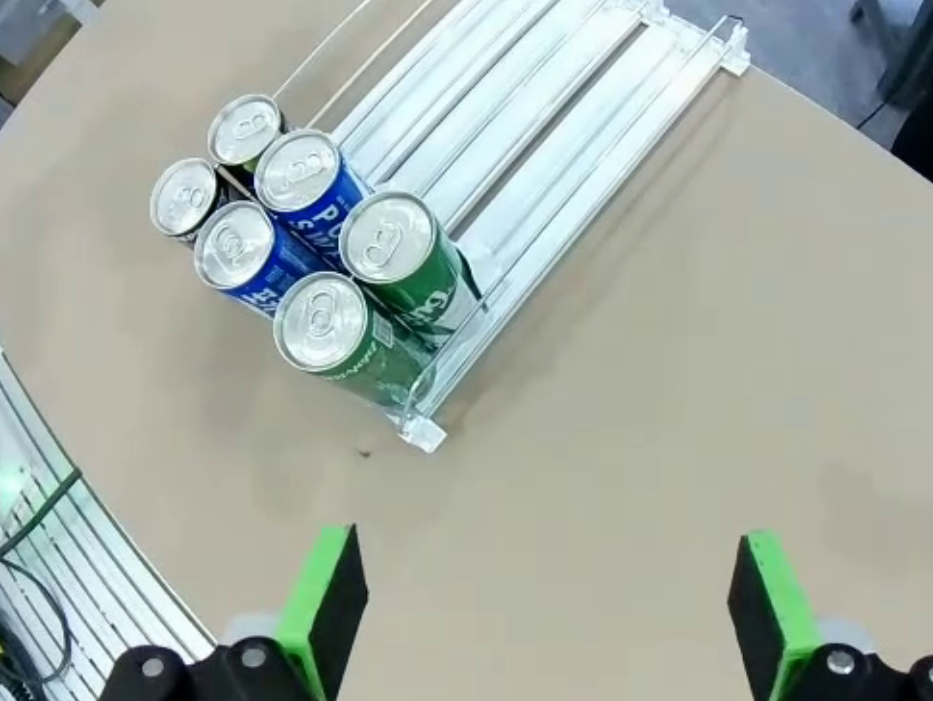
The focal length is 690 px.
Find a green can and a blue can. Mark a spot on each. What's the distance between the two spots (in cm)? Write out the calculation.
Green can: pixel (333, 334), depth ~ 33.6 cm
Blue can: pixel (308, 185), depth ~ 35.8 cm
Difference across the image ~ 8.5 cm
Depth difference = 35.8 - 33.6 = 2.2 cm
Straight-line distance = sqrt(difference across the image**2 + depth difference**2) = sqrt(8.5**2 + 2.2**2) = 8.8 cm
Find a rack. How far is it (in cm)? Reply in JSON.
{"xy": [568, 60], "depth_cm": 50.8}
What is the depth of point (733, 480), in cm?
42.7
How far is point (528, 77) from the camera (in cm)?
50.9
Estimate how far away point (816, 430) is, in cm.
42.7
